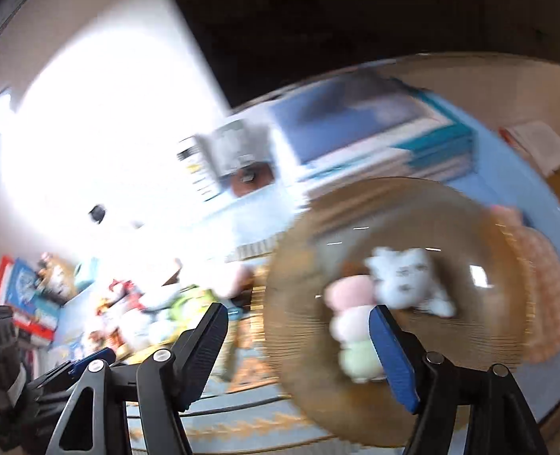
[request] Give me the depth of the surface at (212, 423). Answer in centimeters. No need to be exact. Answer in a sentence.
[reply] Along the camera's viewing axis, the surface at (212, 423) is 22 centimeters out.
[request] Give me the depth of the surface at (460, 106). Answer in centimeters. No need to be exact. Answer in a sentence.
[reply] Along the camera's viewing axis, the surface at (460, 106) is 43 centimeters out.
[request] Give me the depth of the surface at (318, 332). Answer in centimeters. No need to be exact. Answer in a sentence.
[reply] Along the camera's viewing axis, the surface at (318, 332) is 24 centimeters out.
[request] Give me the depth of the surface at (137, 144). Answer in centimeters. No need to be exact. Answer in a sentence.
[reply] Along the camera's viewing axis, the surface at (137, 144) is 37 centimeters out.
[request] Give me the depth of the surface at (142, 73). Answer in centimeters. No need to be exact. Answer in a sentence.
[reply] Along the camera's viewing axis, the surface at (142, 73) is 28 centimeters out.
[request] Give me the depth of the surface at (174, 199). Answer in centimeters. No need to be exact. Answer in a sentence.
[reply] Along the camera's viewing axis, the surface at (174, 199) is 48 centimeters out.
